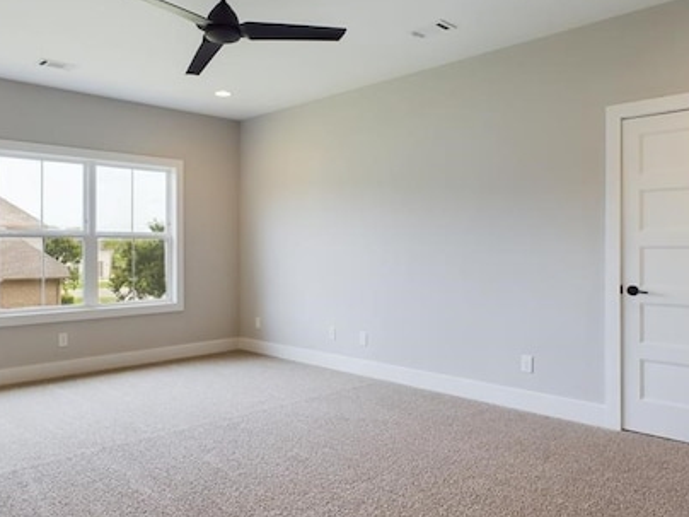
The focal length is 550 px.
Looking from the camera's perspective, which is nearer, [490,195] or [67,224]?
[490,195]

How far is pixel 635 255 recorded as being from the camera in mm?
3758

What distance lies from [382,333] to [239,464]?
2354 mm

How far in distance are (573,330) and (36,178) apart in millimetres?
4816

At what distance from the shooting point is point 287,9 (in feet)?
11.4

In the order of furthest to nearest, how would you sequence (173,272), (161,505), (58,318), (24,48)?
(173,272) → (58,318) → (24,48) → (161,505)

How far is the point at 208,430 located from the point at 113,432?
0.63m

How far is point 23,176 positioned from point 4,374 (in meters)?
1.81

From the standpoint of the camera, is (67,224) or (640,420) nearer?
(640,420)

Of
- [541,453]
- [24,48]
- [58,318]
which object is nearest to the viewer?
[541,453]

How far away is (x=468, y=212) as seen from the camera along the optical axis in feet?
15.0

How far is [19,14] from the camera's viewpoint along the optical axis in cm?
344

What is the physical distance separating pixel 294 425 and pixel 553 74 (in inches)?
122

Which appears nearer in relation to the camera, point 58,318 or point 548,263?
point 548,263

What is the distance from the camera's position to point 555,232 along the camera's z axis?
13.5 ft

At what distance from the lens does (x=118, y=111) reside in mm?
5535

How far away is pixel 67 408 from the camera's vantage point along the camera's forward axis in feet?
13.4

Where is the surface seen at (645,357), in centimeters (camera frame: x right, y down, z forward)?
(193, 64, 373)

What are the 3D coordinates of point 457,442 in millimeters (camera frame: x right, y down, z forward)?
(695, 1144, 3522)

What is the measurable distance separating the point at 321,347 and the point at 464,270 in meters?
1.86

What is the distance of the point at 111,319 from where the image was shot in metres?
5.49

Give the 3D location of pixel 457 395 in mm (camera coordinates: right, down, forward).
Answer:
(914, 1113, 4622)

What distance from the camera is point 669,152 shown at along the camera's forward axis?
3.61 metres
